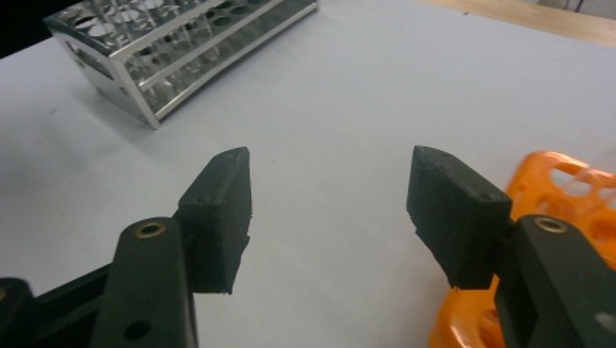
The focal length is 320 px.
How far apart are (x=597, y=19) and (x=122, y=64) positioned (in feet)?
1.599

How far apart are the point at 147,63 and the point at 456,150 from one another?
24.7 centimetres

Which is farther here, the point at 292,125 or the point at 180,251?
the point at 292,125

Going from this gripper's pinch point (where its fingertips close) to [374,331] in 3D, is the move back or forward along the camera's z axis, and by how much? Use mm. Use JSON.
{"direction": "forward", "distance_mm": 54}

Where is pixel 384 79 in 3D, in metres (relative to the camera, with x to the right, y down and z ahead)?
(0.071, -0.088, 0.291)

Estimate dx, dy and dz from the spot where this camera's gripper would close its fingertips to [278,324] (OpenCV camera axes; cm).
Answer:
(-2.5, 7.6, 6.0)

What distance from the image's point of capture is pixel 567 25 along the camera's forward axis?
352 millimetres

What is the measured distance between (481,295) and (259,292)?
115 millimetres

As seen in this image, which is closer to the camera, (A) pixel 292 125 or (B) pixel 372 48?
(A) pixel 292 125

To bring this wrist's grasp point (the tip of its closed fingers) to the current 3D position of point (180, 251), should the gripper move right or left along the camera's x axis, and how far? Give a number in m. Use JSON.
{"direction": "left", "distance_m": 0.034}

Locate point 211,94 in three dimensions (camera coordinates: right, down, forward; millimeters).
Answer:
(-91, -75, 299)

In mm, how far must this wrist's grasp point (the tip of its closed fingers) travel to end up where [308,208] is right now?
104

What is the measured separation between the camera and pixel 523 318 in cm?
6.4

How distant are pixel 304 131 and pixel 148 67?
0.436 feet

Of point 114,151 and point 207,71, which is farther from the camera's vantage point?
point 207,71

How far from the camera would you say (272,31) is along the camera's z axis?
0.336 meters

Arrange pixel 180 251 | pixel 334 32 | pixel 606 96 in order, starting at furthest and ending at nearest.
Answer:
pixel 334 32 → pixel 606 96 → pixel 180 251

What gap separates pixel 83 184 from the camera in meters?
0.244

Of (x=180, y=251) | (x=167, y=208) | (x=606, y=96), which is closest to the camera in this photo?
(x=180, y=251)

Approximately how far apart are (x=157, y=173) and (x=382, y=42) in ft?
0.826

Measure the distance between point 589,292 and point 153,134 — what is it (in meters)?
0.290

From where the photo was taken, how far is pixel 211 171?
87 millimetres

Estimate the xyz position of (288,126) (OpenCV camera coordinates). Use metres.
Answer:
(-0.016, -0.039, 0.264)

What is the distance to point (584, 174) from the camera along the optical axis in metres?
0.157

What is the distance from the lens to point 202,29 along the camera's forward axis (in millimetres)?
277

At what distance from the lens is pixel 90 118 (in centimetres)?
29.3

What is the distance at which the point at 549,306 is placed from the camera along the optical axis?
5.3 cm
